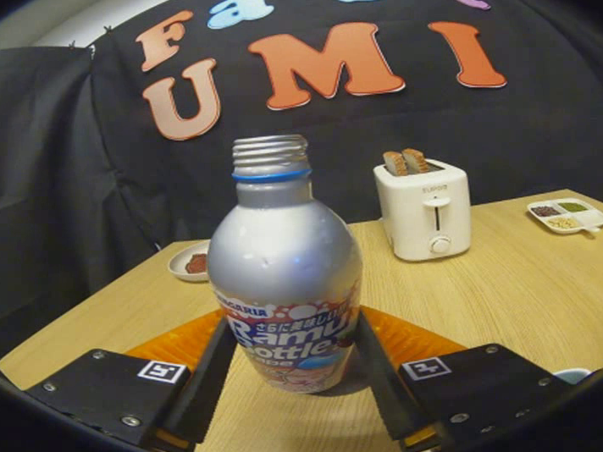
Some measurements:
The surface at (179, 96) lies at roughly 77.8 cm from the camera.
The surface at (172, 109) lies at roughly 80.6 cm from the camera.
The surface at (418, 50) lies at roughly 54.6 cm from the camera.
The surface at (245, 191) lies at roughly 10.1 cm from the camera.
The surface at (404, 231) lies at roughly 42.6 cm from the camera.
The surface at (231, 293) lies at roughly 10.0 cm from the camera.
